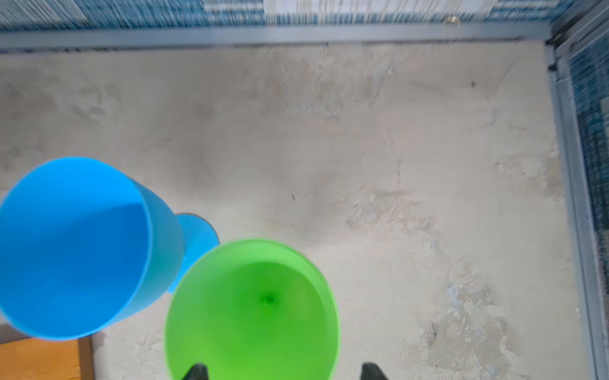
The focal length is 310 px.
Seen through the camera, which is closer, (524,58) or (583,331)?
(583,331)

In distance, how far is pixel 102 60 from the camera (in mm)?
348

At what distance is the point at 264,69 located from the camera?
35.2 cm

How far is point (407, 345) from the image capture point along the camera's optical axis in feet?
0.981

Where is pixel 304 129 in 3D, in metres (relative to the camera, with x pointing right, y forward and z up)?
(-0.001, 0.339, 0.059)

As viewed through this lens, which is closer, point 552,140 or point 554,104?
point 552,140

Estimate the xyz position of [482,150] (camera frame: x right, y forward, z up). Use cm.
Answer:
(18.4, 34.2, 3.7)

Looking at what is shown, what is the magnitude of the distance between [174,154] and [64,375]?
0.719 feet

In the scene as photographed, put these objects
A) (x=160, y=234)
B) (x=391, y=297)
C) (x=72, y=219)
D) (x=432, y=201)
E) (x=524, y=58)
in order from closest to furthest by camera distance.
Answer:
(x=160, y=234)
(x=72, y=219)
(x=391, y=297)
(x=432, y=201)
(x=524, y=58)

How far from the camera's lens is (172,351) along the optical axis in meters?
0.140

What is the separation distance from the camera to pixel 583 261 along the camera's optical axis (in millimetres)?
370

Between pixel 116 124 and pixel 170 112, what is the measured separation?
60 millimetres

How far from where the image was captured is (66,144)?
12.84 inches

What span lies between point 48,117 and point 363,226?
0.359 metres

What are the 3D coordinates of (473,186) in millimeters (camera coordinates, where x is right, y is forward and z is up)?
(171, 334, 3)

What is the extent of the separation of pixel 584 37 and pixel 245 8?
383 mm

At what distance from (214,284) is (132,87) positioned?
27.4 centimetres

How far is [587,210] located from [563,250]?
98 millimetres

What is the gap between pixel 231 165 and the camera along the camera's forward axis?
1.076 ft

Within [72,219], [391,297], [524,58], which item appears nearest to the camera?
[72,219]

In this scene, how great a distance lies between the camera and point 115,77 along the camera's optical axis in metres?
0.344

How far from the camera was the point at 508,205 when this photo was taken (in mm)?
331

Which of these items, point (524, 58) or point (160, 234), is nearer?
point (160, 234)
